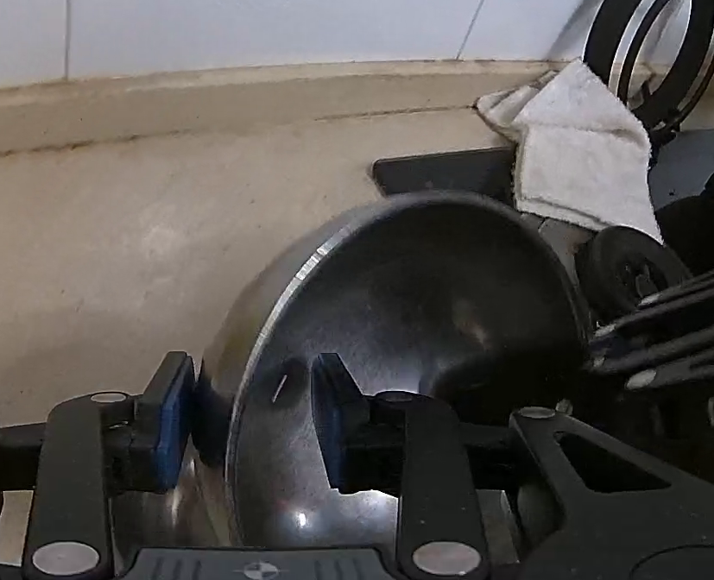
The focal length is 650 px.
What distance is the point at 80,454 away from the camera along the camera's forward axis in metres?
0.085

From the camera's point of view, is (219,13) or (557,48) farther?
(557,48)

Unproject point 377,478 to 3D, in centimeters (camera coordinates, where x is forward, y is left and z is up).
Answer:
(11.5, -0.4, -3.5)

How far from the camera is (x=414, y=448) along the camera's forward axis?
0.089 meters

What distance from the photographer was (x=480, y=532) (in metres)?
0.068

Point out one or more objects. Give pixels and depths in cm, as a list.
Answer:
- stainless steel bowl [401, 326]: 18.7 cm
- beige countertop [90, 257]: 34.2 cm
- black hob [444, 171]: 48.1 cm
- white cloth [582, 145]: 52.1 cm

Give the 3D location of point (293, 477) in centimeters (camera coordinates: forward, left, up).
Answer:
(18.7, 1.8, -5.6)

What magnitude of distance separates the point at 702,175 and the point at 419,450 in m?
0.688

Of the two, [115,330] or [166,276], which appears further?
[166,276]

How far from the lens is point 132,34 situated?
361 mm

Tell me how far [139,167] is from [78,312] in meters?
0.118

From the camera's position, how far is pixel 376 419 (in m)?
0.120

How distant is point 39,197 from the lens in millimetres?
355

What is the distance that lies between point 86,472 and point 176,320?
26.5 cm

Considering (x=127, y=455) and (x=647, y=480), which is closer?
(x=647, y=480)

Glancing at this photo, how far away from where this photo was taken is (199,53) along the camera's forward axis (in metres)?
0.399

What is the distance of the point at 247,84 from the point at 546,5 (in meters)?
0.288

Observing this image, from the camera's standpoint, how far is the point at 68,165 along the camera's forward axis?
37.7cm
